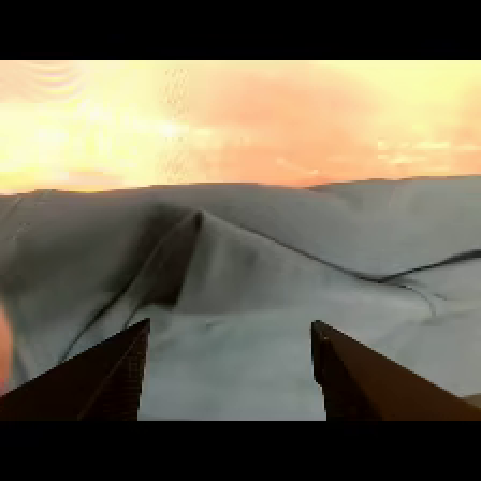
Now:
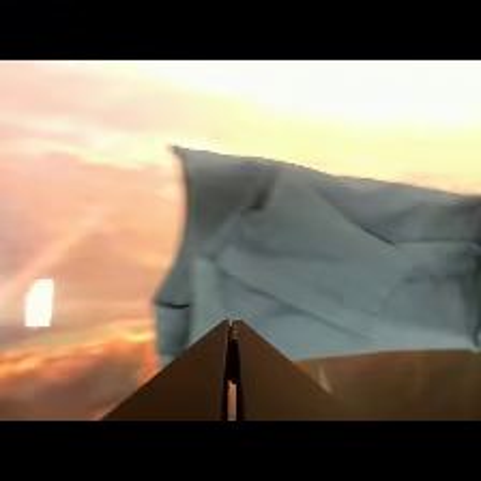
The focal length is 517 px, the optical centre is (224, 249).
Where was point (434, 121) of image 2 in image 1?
out of view
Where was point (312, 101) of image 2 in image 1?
out of view
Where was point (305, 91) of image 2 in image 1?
out of view
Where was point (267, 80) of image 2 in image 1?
out of view
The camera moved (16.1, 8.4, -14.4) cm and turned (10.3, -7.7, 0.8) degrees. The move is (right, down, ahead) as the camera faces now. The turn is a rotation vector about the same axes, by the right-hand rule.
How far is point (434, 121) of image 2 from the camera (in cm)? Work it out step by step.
Match in image 1: out of view, so can't triangulate
Depth by eye ~ 51.2 cm
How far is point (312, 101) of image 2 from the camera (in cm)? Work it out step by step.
Match in image 1: out of view, so can't triangulate
Depth by eye ~ 46.4 cm
